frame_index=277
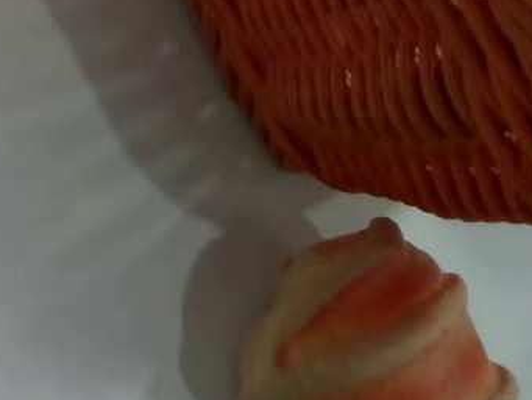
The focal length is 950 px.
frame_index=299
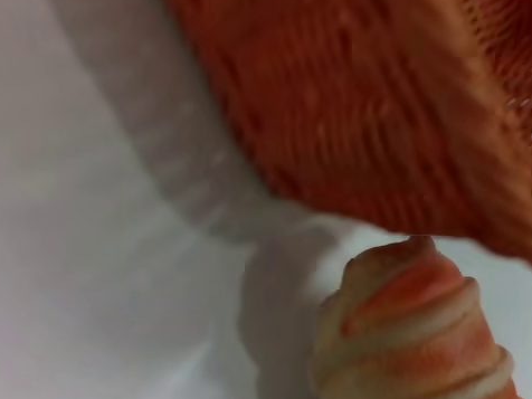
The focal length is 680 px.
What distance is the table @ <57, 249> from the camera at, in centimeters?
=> approx. 17.1 cm
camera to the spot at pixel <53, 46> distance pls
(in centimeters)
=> approx. 18.5 cm
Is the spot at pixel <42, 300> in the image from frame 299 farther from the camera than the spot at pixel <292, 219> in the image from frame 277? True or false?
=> false
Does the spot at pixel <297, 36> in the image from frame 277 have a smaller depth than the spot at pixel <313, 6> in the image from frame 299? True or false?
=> false
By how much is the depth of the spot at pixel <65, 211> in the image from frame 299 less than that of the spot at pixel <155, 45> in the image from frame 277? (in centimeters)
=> 4.2 cm
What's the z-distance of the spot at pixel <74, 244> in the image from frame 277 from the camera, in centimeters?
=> approx. 19.0 cm
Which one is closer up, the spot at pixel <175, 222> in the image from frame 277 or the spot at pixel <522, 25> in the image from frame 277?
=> the spot at pixel <522, 25> in the image from frame 277
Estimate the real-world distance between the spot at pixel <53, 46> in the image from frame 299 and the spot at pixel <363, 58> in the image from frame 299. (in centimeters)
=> approx. 8.8 cm
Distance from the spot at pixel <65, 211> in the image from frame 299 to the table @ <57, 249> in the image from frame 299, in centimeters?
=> approx. 1.0 cm
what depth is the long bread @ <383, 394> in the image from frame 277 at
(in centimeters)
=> approx. 17.8 cm
